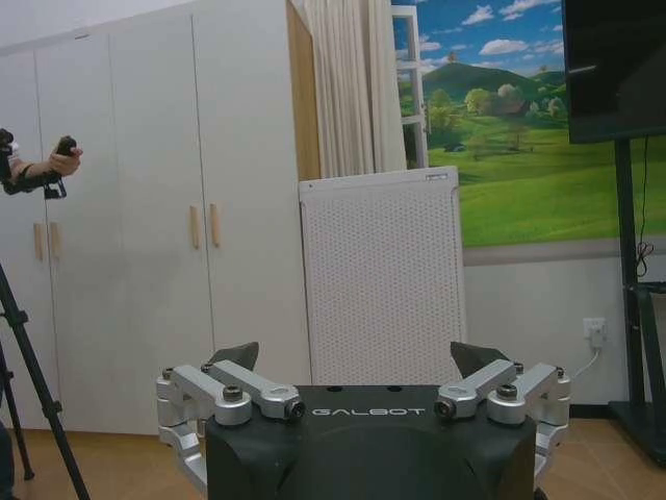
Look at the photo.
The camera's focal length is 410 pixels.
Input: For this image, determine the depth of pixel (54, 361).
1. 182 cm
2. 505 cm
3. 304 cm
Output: 1.
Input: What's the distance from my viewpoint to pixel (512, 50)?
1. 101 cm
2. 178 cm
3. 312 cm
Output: 2.
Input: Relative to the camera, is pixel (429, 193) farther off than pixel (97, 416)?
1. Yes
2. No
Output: 2.
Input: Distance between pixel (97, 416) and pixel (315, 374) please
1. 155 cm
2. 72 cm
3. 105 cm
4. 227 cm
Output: 3.
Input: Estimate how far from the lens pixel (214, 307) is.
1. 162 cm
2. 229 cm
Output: 1.
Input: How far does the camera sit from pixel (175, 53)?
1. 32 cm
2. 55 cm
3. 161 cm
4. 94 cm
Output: 3.
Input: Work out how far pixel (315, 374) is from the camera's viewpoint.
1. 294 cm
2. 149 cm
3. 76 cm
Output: 2.
